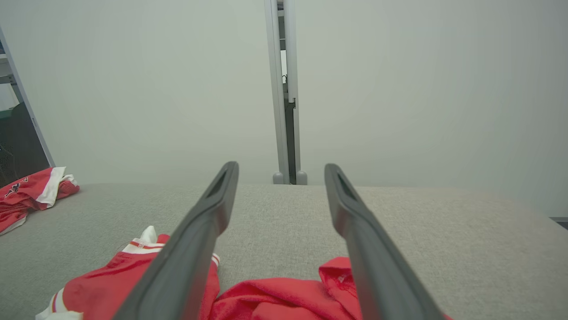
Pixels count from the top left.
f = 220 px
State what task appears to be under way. A gripper seems to be about to handle red and white cloth items.
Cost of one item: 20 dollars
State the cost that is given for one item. 20 dollars
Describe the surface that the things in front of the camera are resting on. They are resting on a flat, speckled grey surface with pale panels behind it.
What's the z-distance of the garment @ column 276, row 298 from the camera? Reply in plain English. 18.8 cm.
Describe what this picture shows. Two dark gripper fingers reach over a grey surface where red and white pieces of fabric lie crumpled, with pale panels in the background.
